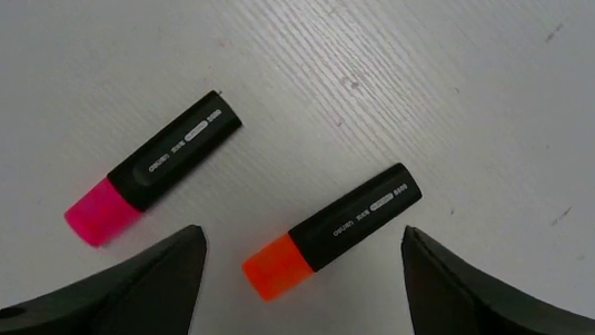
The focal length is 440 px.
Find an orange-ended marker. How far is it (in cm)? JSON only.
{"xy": [345, 223], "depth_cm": 23.6}
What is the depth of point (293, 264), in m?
0.235
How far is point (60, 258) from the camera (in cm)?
24.5
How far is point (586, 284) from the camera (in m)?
0.261
